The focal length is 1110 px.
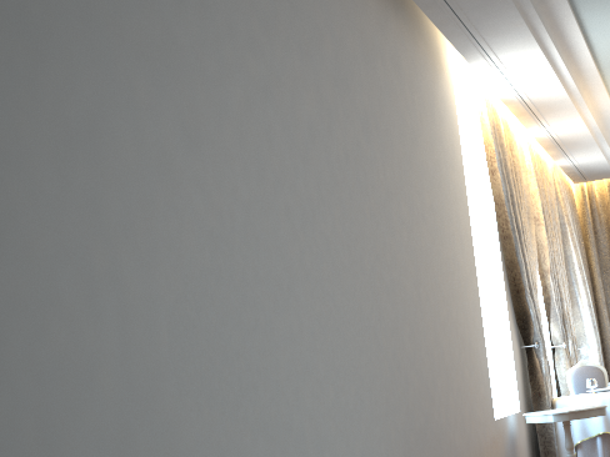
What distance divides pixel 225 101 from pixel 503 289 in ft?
22.4

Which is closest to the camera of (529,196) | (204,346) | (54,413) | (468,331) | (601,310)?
(54,413)

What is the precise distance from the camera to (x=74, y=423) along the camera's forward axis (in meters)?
3.68

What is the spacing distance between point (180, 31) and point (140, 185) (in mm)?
897

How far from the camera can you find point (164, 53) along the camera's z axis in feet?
15.6

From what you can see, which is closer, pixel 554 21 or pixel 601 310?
pixel 554 21

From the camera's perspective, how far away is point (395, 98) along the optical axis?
27.4 feet

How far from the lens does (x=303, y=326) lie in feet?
19.0

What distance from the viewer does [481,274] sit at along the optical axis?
38.2ft

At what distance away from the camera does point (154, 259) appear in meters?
4.38

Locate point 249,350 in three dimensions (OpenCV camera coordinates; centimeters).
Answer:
(-25, 56, 510)

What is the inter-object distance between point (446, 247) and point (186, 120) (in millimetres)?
4739

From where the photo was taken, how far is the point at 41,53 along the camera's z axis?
3.86m

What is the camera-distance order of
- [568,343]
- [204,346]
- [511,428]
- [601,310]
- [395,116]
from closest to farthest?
[204,346], [395,116], [511,428], [568,343], [601,310]

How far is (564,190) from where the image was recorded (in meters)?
16.2

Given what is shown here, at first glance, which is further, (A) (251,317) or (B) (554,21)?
(B) (554,21)

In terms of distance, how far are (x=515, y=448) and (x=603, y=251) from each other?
24.7 feet

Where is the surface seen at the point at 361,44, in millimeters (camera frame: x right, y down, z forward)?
(396, -1270, 7683)

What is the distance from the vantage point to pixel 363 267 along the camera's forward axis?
22.7ft

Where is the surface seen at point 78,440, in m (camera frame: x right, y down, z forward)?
(-0.74, 0.70, 3.69)

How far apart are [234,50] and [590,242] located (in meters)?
13.0

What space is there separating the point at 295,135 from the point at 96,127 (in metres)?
2.13

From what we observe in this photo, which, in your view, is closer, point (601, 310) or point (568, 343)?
point (568, 343)
